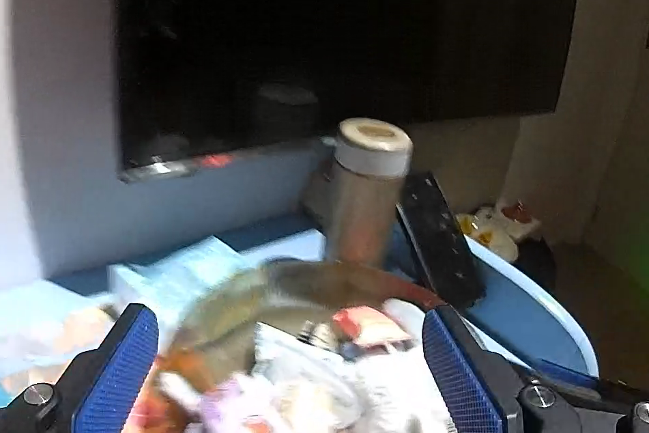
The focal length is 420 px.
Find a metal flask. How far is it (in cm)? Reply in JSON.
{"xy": [370, 193], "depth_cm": 38.7}
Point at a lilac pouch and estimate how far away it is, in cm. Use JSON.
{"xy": [252, 425], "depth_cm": 23.0}
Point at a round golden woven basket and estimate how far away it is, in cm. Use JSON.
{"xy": [222, 295], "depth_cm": 38.0}
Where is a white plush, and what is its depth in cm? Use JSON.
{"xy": [392, 397], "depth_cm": 26.1}
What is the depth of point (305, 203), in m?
0.628
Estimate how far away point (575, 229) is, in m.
2.043
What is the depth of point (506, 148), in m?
1.015
